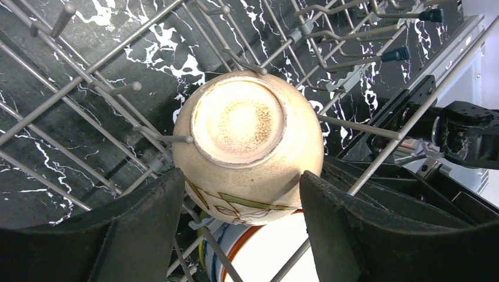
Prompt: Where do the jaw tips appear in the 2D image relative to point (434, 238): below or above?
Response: above

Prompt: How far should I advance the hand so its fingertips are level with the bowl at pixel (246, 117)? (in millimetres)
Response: 28 millimetres

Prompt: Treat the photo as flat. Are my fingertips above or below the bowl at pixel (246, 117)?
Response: below

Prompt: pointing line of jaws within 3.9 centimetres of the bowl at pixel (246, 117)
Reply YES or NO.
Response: YES

